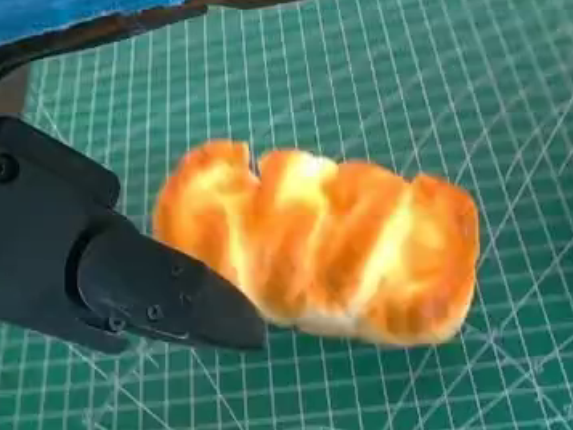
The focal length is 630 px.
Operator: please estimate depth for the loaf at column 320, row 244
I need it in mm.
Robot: about 204 millimetres
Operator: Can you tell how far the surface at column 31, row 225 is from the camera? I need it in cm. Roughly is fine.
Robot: about 8 centimetres
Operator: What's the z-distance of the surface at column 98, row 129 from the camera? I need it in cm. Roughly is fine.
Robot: about 30 centimetres
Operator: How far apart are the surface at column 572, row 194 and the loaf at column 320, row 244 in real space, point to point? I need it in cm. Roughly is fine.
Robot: about 11 centimetres
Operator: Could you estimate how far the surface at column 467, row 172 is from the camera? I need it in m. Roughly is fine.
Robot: about 0.26 metres
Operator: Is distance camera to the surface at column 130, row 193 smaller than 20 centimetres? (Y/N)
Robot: N
